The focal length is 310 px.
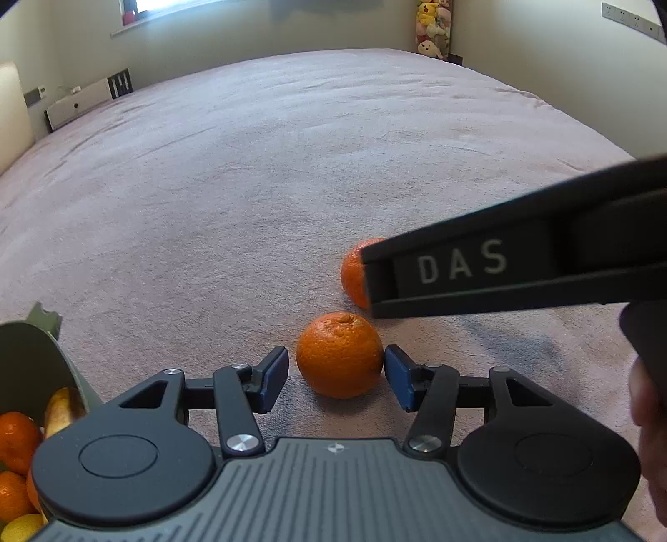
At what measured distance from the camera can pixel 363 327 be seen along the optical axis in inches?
6.00

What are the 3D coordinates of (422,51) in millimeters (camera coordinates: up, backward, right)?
(1616, -1716, 623)

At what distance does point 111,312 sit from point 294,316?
0.15 meters

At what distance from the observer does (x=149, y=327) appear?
0.19 m

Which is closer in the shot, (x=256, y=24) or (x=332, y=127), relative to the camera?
(x=332, y=127)

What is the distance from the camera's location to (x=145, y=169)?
0.37 metres

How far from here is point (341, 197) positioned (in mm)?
280

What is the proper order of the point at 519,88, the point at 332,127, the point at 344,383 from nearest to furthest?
the point at 344,383 < the point at 332,127 < the point at 519,88

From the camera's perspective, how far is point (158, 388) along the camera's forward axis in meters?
0.08

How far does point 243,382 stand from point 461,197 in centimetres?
25.8

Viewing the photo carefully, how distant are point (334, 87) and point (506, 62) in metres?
1.60

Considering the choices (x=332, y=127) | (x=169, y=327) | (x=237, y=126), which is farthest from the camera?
(x=237, y=126)

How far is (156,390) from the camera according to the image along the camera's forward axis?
83mm

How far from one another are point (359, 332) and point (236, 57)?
207.8 cm

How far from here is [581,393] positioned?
142 millimetres

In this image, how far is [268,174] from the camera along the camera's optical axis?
0.32 meters

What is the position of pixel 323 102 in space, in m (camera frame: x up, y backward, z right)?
(0.320, -0.500, -0.021)

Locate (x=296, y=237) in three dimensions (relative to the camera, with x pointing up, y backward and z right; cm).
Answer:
(3.4, -24.7, -3.1)

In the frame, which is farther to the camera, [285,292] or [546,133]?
[546,133]

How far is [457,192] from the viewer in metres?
0.28

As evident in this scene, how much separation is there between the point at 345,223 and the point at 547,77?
71.08 inches

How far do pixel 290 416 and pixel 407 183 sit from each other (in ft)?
0.78

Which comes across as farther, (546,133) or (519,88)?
(519,88)
